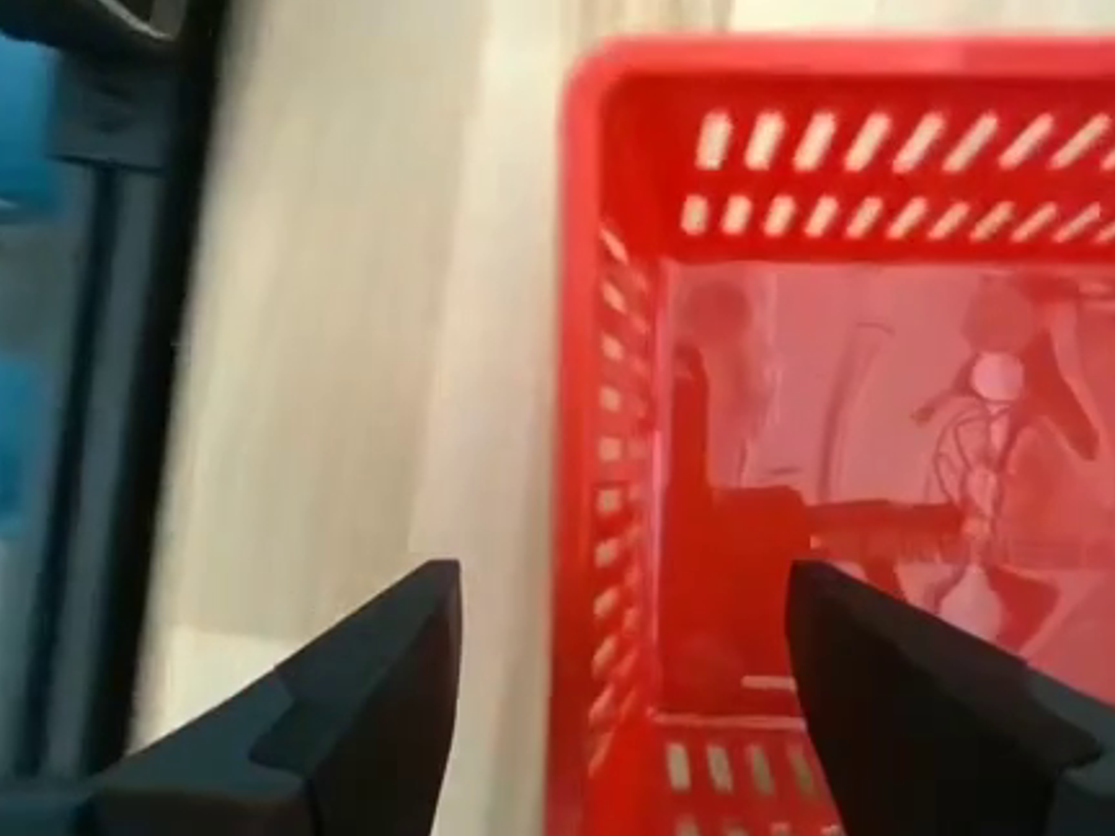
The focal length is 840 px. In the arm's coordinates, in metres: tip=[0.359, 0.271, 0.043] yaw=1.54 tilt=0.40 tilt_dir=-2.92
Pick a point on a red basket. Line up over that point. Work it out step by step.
Red basket: pixel (979, 318)
Going straight down, the gripper lands at: (646, 570)
Offset right in the picture: about 0.062 m
Offset up in the picture: about 0.046 m
Picture right, in the arm's axes = (cos(yaw), sin(yaw)) = (cos(1.54), sin(1.54)) = (0.031, 1.000)
Picture up, in the arm's axes = (-sin(yaw), cos(yaw)) = (-1.000, 0.031)
Move = offset right * picture right + offset up * picture up = 0.062 * (0.031, 1.000) + 0.046 * (-1.000, 0.031) = (-0.044, 0.063) m
Target = tip + move = (0.359, 0.271) + (-0.044, 0.063) = (0.315, 0.334) m
Distance to move = sqrt((-0.044)^2 + 0.063^2) = 0.077 m
Lined up already (within 0.02 m)? 0.077 >= 0.02, so no
